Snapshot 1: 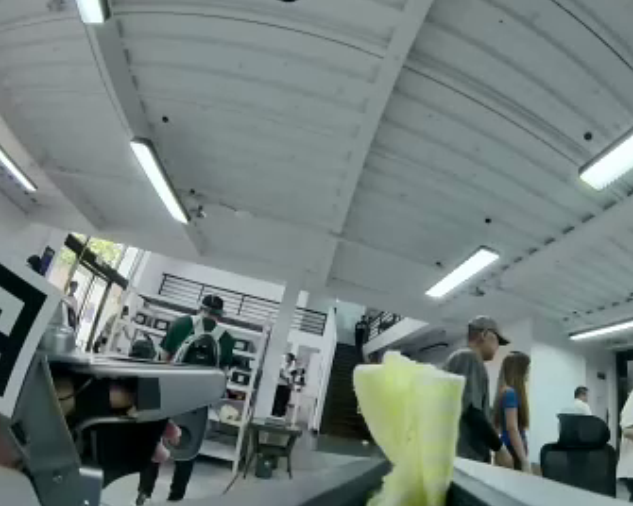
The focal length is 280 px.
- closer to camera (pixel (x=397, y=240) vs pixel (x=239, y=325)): Pixel (x=397, y=240).
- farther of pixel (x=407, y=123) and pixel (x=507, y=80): Pixel (x=407, y=123).
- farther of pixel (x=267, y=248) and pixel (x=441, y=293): Pixel (x=267, y=248).
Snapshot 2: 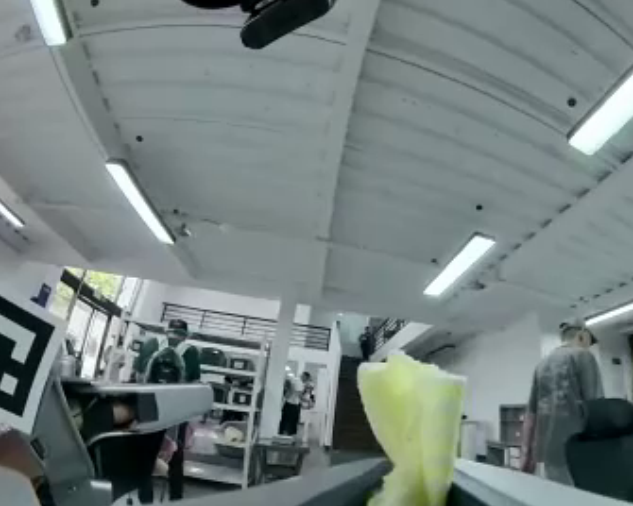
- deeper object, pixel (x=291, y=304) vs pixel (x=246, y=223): Pixel (x=291, y=304).
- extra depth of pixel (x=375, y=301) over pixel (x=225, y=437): 1.34 m.
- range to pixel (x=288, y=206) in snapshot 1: 3.17 m.
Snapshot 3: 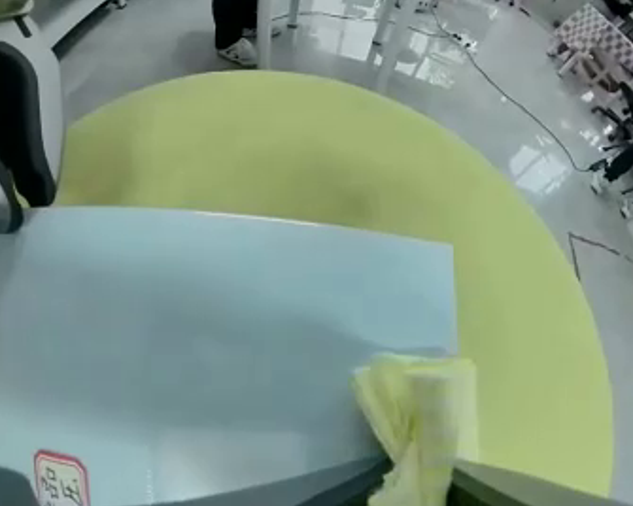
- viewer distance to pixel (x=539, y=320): 0.18 m.
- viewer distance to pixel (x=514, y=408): 0.15 m.
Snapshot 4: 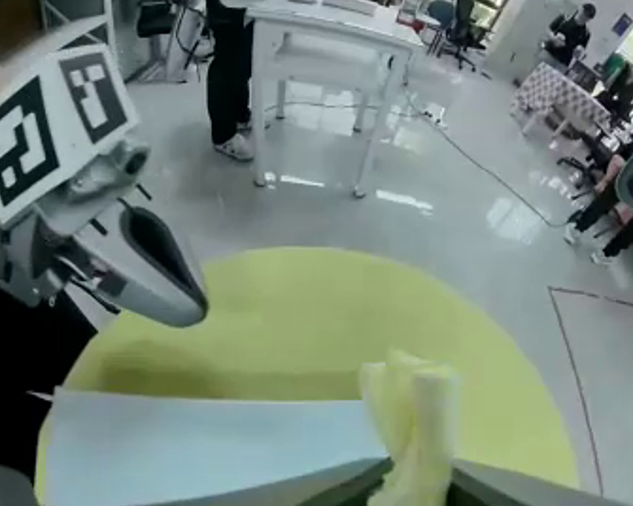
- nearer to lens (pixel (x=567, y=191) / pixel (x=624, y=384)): Pixel (x=624, y=384).
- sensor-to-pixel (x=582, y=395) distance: 0.88 m.
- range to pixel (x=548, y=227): 1.65 m.
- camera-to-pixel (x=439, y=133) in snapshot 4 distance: 2.18 m.
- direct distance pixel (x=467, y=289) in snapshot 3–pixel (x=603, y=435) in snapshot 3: 0.20 m.
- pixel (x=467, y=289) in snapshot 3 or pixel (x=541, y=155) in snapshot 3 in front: Pixel (x=467, y=289) in snapshot 3.
